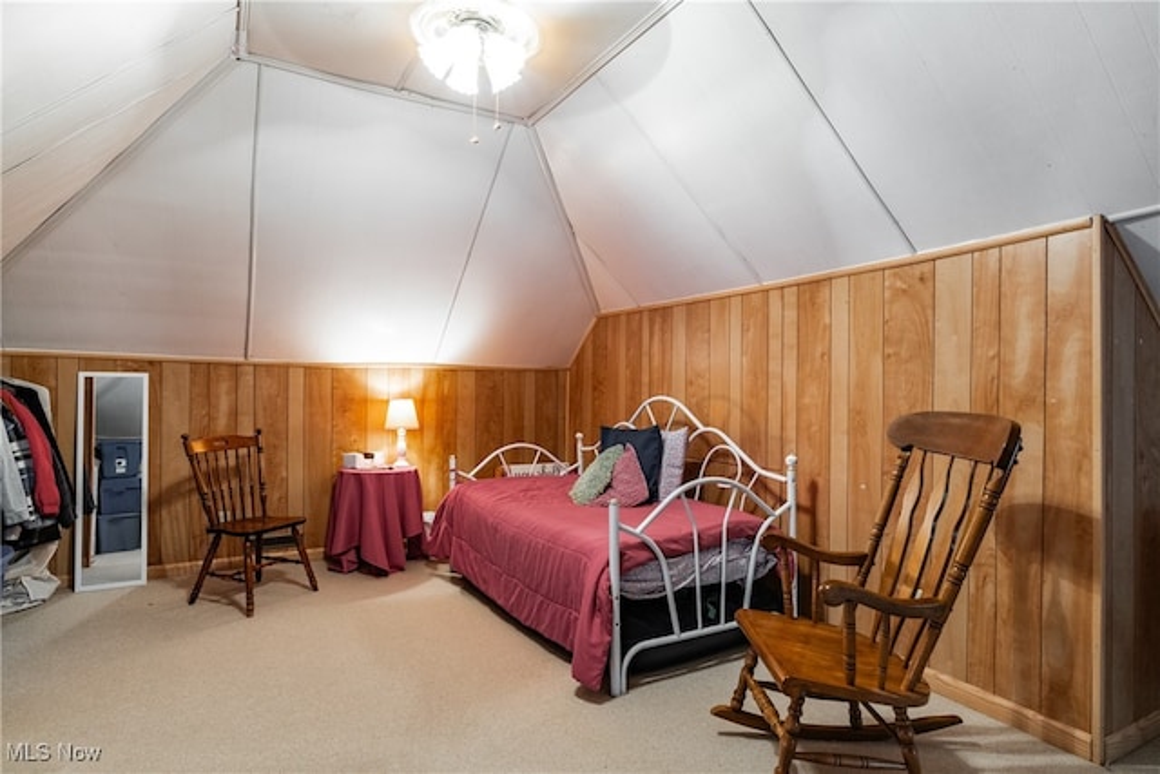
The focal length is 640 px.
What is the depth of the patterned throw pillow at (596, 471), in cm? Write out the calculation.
Edges: (623, 446), (574, 503)
True size ≈ 39.5 cm
Size in the image = √((623 − 574)² + (503 − 446)²) = 75 px
Distance = focal length × true size ÷ size in the image = 640 × 39.5 ÷ 75 = 337.1 cm
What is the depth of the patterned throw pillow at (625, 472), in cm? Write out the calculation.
Edges: (627, 445), (627, 507)
True size ≈ 32.5 cm
Size in the image = 507 − 445 = 62 px
Distance = focal length × true size ÷ size in the image = 640 × 32.5 ÷ 62 = 335.5 cm
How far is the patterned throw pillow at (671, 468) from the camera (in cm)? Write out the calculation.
Edges: (668, 429), (663, 500)
True size ≈ 38.4 cm
Size in the image = √((668 − 663)² + (500 − 429)²) = 71 px
Distance = focal length × true size ÷ size in the image = 640 × 38.4 ÷ 71 = 346.1 cm
